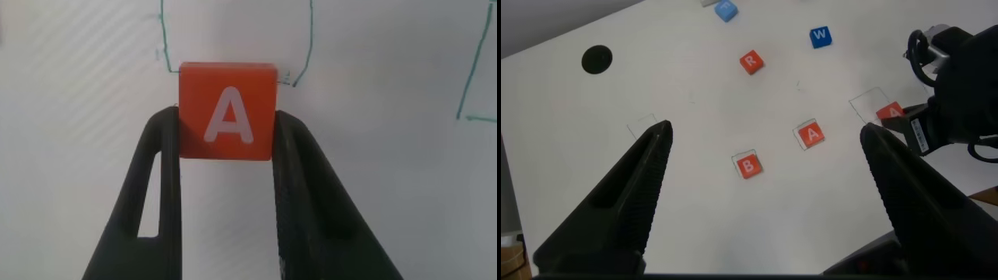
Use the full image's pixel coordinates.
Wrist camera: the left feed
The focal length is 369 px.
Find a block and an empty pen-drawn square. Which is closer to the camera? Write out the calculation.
Block: pixel (226, 110), depth ≈ 11.3 cm
Empty pen-drawn square: pixel (232, 9), depth ≈ 14.1 cm
Comparison: 11.3 < 14.1
Closer to the camera: block
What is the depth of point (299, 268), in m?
0.08
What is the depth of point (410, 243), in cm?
16.8
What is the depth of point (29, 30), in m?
0.15
